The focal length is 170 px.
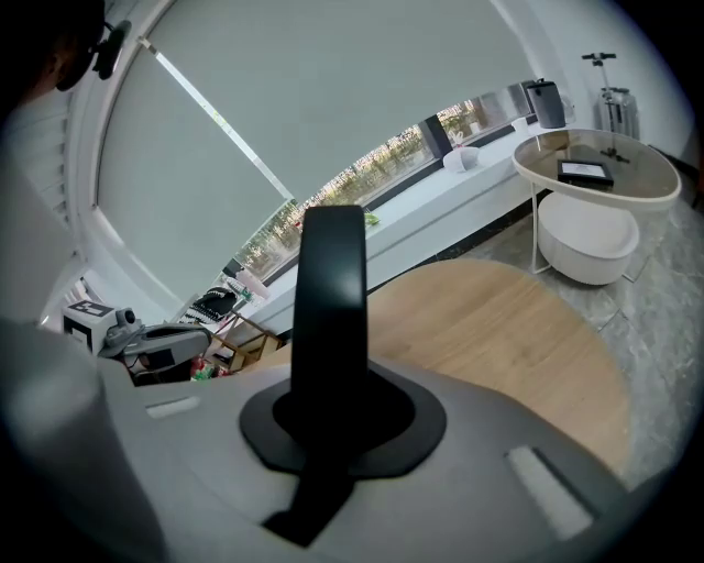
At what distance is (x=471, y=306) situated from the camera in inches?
8.61

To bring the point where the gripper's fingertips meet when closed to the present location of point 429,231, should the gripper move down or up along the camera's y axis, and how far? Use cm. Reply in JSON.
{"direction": "up", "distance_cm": 26.3}

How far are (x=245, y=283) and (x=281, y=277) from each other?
27.0 cm

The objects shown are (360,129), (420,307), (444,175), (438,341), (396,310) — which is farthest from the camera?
(444,175)

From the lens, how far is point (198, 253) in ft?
3.284

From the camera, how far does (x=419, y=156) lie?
0.843m

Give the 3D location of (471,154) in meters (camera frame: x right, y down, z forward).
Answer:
(0.560, -0.560, 0.567)

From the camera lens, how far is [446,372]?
18.4 cm

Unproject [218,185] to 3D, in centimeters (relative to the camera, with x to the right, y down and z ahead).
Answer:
(-76.7, -51.8, 73.7)

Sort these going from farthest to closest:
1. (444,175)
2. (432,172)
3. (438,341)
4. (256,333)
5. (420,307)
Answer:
(256,333)
(432,172)
(444,175)
(420,307)
(438,341)

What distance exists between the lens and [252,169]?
0.716 m

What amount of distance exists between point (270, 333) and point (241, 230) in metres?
0.831

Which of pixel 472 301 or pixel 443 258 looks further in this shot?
pixel 443 258

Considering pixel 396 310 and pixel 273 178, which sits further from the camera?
pixel 273 178

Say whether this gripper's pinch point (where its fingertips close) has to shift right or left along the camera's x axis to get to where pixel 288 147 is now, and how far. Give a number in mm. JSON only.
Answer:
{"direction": "left", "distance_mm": 297}

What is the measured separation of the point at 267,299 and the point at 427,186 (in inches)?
47.80

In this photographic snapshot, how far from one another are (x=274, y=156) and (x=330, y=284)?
0.943m

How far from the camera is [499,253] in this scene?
2.266 feet

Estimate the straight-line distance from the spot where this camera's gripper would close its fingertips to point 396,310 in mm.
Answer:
223

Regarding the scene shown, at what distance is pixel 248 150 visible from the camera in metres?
0.652

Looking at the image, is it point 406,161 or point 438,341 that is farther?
point 406,161

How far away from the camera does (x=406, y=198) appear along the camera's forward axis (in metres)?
0.798

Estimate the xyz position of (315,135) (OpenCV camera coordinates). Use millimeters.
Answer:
(-169, -659, 640)

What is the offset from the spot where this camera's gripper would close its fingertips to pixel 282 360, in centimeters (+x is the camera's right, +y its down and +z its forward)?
(-19.1, 19.4, 32.1)

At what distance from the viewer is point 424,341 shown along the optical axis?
0.768 ft

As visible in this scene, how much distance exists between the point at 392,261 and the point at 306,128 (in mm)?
787

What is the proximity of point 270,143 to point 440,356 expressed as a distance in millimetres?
1028
